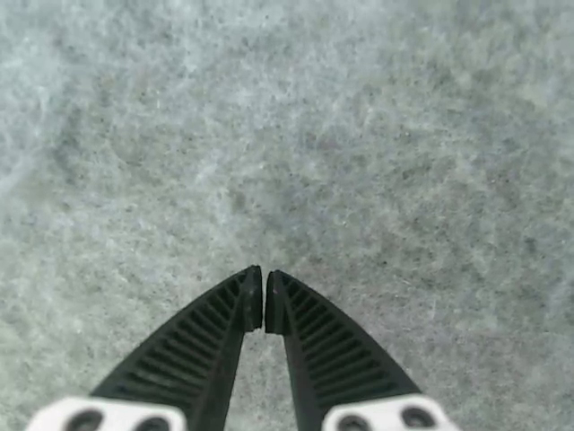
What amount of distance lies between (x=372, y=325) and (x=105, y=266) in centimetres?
8.9

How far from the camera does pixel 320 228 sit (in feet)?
0.423

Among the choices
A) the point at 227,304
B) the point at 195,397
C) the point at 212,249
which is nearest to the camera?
the point at 195,397

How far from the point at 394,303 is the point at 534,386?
60 millimetres

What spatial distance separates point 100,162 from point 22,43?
0.040 metres

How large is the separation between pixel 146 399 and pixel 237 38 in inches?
3.77

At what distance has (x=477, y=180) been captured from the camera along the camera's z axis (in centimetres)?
12.6

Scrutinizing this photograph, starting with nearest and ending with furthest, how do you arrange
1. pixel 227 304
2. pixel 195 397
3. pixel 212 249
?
pixel 195 397 < pixel 227 304 < pixel 212 249

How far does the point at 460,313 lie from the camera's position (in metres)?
0.135

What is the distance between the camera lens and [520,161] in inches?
4.93

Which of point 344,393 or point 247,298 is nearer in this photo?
point 344,393

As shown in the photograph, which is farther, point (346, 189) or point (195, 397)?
point (346, 189)

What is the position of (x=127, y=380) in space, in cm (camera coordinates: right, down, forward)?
(-3.3, 3.3, 8.1)

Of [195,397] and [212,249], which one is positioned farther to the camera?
[212,249]

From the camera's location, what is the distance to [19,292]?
0.131 metres

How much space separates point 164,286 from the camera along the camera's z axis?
13.2 centimetres

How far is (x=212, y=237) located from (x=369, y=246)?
0.167 ft

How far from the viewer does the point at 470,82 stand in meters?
0.120

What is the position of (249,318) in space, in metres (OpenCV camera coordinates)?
(-0.013, 0.028, 0.111)

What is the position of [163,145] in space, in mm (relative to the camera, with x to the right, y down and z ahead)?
(-40, -21, 123)

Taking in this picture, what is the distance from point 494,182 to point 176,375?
106 mm

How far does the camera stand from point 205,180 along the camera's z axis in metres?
0.126

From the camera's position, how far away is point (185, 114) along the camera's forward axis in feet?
0.399
